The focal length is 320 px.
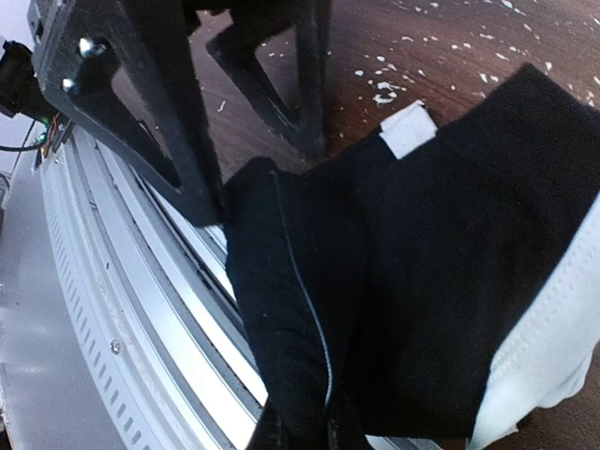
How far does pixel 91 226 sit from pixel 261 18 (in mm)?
215

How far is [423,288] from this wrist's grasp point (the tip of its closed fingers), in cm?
5.2

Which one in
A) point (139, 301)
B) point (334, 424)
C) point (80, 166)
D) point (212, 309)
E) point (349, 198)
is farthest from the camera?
point (80, 166)

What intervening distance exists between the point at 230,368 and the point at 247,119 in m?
0.131

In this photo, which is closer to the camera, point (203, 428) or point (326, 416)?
point (326, 416)

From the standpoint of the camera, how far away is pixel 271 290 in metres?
0.089

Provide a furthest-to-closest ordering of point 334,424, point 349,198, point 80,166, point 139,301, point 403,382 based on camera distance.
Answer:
point 80,166, point 139,301, point 349,198, point 403,382, point 334,424

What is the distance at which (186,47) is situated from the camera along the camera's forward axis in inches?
2.49

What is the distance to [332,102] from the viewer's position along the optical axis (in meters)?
0.145

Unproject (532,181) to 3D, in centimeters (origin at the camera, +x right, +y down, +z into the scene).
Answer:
(8.3, -1.5, 9.5)

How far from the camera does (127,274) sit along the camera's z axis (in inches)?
7.40

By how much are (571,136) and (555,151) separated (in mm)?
11

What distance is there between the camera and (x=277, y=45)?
174mm

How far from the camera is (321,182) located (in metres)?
0.128

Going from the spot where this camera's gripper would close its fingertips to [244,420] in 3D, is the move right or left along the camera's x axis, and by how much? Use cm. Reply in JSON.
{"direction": "left", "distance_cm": 3.0}

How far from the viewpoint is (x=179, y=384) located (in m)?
0.148

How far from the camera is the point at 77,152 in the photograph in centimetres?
28.7

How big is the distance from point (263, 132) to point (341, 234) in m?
0.080

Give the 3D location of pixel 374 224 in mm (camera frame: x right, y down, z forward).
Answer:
(27, 1, 119)

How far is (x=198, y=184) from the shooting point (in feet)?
0.271

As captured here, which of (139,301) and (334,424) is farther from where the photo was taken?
(139,301)

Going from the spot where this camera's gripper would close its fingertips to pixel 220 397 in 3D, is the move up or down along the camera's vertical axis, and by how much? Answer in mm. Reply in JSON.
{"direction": "down", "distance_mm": 30}

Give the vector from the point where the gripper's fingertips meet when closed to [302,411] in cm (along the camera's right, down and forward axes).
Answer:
(-0.2, -0.8, -2.2)

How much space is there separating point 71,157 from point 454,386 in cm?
39.6

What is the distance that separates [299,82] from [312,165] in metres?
0.038

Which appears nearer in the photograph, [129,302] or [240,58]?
[240,58]

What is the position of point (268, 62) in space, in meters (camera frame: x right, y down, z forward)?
(-0.021, -0.096, 0.173)
